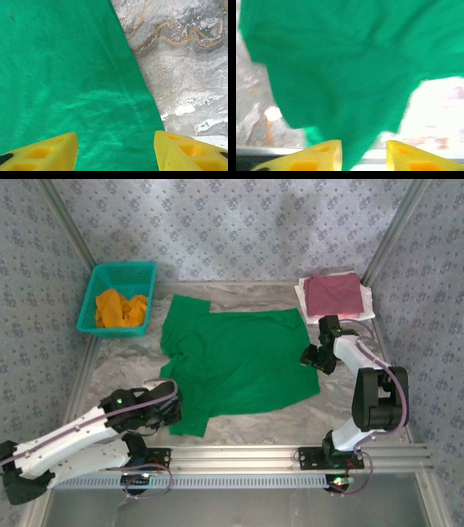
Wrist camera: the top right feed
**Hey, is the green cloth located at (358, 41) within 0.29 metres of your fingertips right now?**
yes

